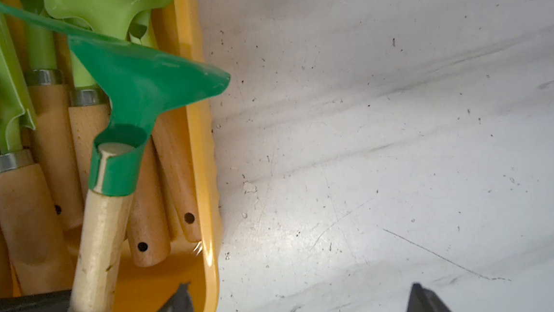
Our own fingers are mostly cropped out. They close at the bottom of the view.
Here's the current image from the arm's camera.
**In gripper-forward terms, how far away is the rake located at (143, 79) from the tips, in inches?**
1.8 inches

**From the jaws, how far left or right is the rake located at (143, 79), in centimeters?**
5.9 centimeters to the left

